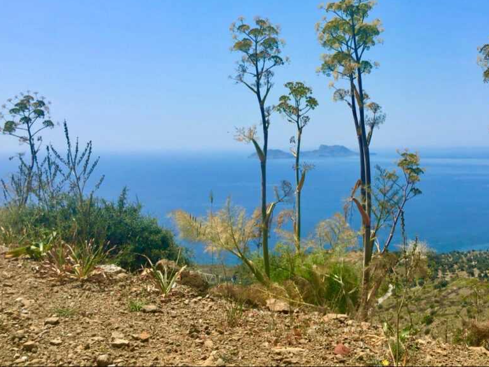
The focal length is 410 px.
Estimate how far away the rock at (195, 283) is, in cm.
485.5
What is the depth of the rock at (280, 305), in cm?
423.4
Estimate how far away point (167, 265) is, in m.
5.102
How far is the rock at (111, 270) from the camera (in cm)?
512.5
